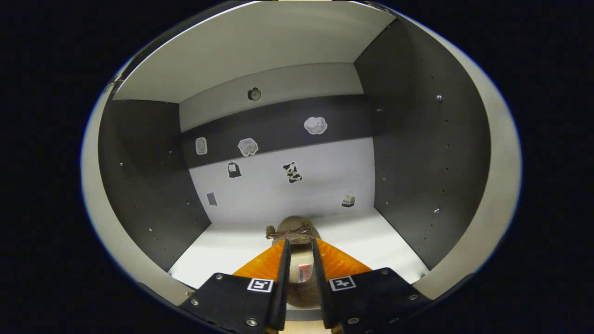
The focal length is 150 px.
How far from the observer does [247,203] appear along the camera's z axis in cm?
37.8

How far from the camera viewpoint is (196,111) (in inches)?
12.13

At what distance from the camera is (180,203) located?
0.29 metres

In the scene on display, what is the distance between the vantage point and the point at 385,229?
267mm

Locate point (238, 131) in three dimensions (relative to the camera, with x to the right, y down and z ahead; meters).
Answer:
(-0.142, -0.105, 0.325)

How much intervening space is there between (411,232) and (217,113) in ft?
1.69

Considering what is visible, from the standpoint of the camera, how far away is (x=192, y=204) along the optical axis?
1.123ft

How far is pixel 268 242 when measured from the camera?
303 millimetres

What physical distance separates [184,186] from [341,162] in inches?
16.68

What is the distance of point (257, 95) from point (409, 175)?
365 millimetres

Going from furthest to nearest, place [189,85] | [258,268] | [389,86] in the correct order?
[189,85] > [389,86] > [258,268]

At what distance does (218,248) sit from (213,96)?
0.44 m

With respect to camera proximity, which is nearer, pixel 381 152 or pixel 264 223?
pixel 381 152

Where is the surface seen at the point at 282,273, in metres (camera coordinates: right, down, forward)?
(-0.011, 0.082, 0.081)

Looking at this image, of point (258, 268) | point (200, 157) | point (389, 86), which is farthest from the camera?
point (200, 157)

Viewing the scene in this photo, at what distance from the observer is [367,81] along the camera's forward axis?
24.6 centimetres

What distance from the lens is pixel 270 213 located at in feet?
1.26

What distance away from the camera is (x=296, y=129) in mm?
322

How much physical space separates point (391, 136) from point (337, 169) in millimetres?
155

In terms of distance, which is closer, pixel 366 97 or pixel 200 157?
pixel 366 97

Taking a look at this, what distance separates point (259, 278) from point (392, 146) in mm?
295

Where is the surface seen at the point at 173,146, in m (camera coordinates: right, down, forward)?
(-0.333, -0.073, 0.290)

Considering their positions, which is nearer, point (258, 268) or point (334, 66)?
point (258, 268)
